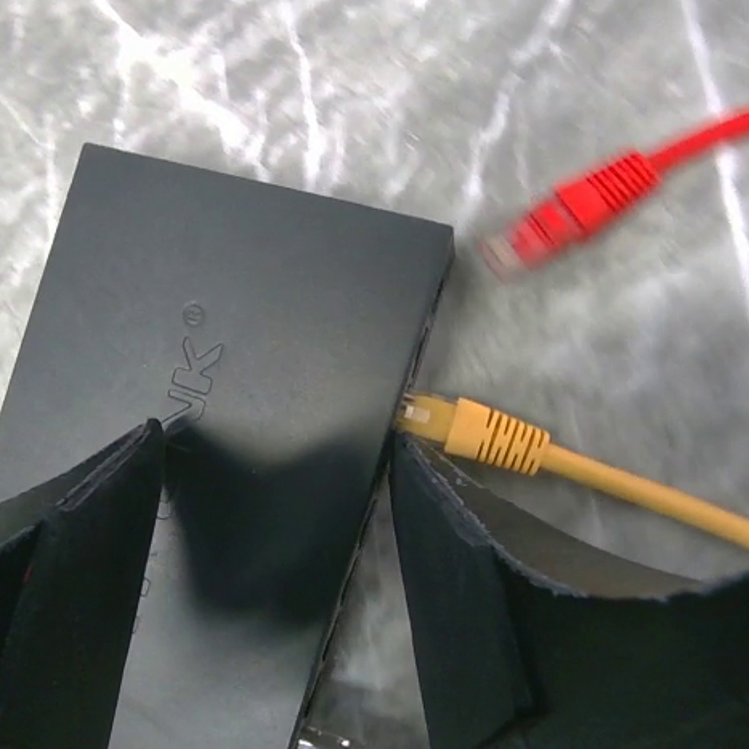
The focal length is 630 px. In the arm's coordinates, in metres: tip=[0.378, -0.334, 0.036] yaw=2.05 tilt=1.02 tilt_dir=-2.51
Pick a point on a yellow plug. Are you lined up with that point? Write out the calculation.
Yellow plug: at (475, 432)
Where the gripper would land if it went straight down: (276, 442)
Offset right in the picture ~ 0.046 m
Offset up in the picture ~ 0.002 m
Picture right, in the arm's axes = (cos(yaw), sin(yaw)) = (cos(2.05), sin(2.05)) = (-0.461, 0.887)
Picture up, in the arm's axes = (-sin(yaw), cos(yaw)) = (-0.887, -0.461)
Move = offset right * picture right + offset up * picture up = 0.046 * (-0.461, 0.887) + 0.002 * (-0.887, -0.461) = (-0.023, 0.040) m
Target = tip + move = (0.378, -0.334) + (-0.023, 0.040) = (0.355, -0.294) m
Length of the move = sqrt((-0.023)**2 + 0.040**2) = 0.046 m
Lined up (within 0.02 m)? 0.046 >= 0.02, so no
